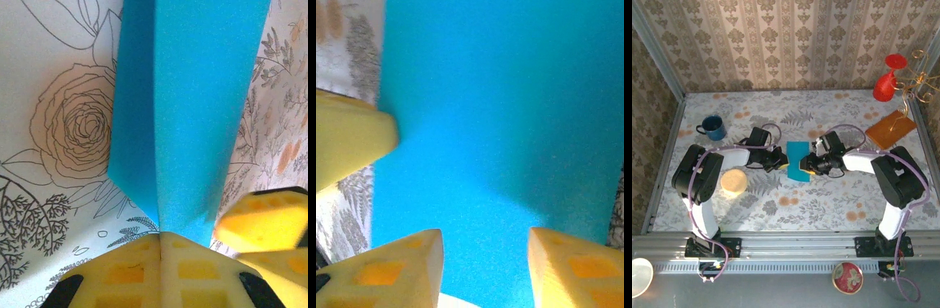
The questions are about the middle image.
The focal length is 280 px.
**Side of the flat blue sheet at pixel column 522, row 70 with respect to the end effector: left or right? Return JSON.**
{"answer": "right"}

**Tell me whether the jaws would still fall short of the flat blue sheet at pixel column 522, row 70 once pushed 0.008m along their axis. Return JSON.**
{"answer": true}

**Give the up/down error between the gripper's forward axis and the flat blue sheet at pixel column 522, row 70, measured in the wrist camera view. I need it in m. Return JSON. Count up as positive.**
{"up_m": 0.053}

